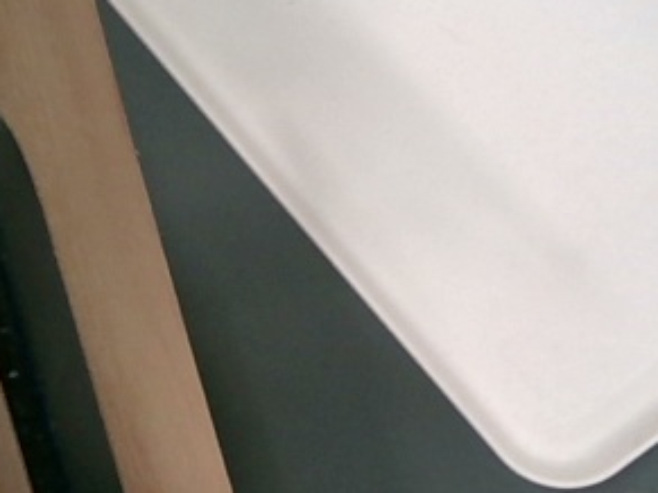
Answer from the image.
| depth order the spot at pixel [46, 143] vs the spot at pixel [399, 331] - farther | the spot at pixel [399, 331] |
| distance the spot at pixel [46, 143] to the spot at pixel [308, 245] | 196 mm |
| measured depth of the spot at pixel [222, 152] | 405 mm |
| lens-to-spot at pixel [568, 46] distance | 351 mm |
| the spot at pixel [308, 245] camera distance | 400 mm |
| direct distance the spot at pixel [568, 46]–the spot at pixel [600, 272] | 96 mm |
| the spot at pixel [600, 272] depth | 361 mm |
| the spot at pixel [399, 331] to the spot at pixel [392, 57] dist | 121 mm |
